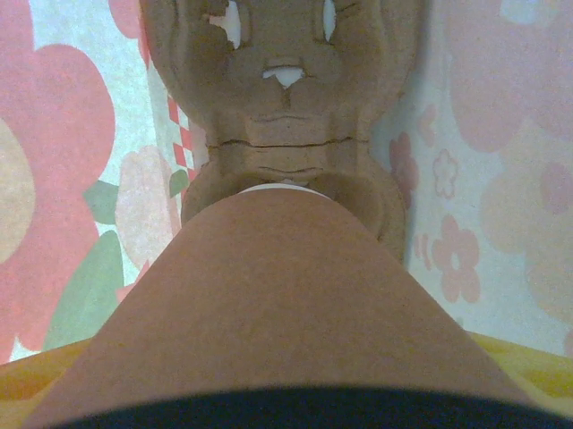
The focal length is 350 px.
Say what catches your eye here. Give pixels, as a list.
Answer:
- brown moulded cardboard cup tray (286, 89)
- white flowered paper bag (501, 179)
- takeout coffee (286, 295)

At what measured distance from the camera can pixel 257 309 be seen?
41mm

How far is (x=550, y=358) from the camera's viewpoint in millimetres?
71

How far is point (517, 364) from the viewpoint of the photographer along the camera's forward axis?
0.069 m

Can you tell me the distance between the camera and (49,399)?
5.8cm

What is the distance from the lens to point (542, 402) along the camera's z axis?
2.25 inches
